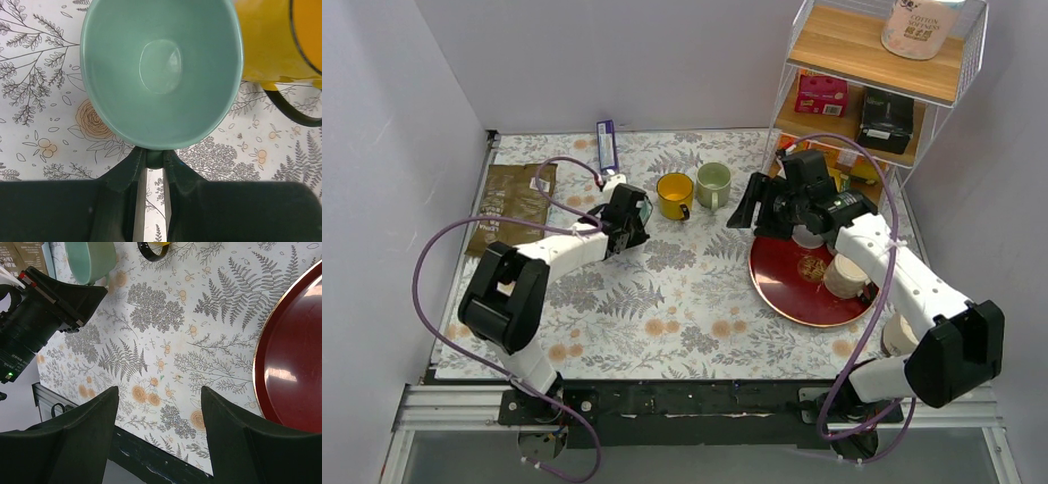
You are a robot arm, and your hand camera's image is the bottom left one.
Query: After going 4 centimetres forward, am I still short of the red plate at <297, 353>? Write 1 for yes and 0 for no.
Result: 1
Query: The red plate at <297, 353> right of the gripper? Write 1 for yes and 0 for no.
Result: 1
